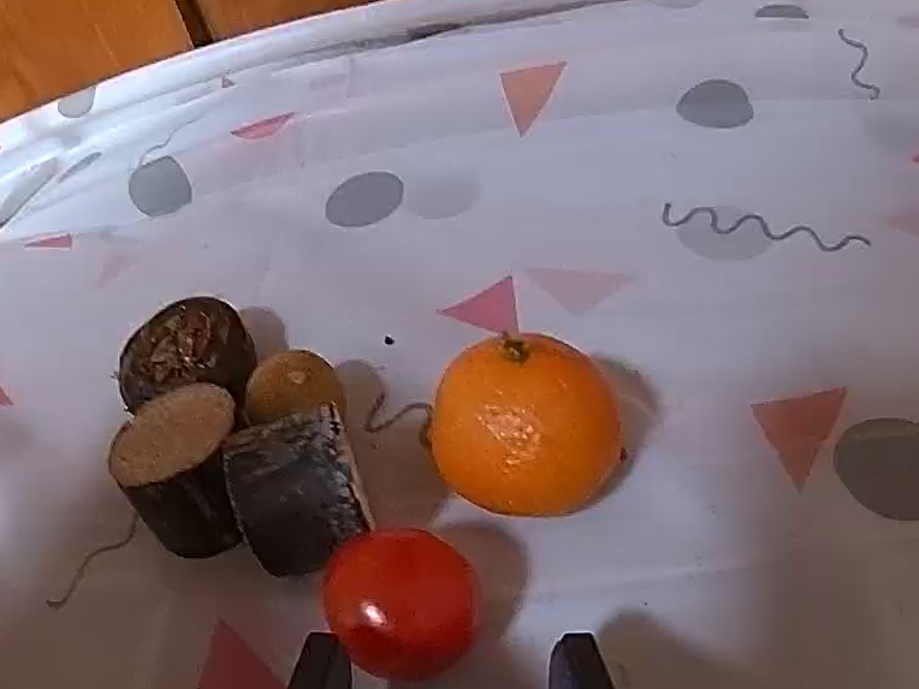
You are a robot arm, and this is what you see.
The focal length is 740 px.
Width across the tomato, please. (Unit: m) approximately 0.029 m
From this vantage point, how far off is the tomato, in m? approximately 0.128 m
